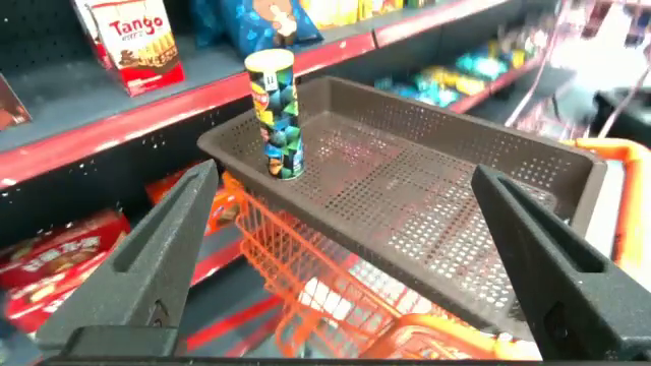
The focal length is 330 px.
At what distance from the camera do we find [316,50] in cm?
71.6

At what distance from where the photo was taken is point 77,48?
0.663 m

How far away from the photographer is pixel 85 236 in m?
0.680

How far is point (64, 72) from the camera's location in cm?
59.3

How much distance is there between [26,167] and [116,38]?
227 millimetres

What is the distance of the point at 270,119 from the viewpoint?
0.489 meters

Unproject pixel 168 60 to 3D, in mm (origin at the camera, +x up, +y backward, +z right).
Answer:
(210, -569, -269)

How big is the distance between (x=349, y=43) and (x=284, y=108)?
380 mm

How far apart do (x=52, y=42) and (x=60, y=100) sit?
199mm

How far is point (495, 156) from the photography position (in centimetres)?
53.5

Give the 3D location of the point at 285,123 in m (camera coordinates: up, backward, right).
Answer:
(0.088, -0.498, -0.059)

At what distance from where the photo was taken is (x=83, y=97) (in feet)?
1.758

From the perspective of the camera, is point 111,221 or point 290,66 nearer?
point 290,66

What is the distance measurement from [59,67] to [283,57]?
45.7 centimetres

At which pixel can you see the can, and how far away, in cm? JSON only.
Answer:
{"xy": [275, 112], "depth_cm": 48.1}

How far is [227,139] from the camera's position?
1.838 feet

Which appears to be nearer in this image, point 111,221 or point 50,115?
point 50,115
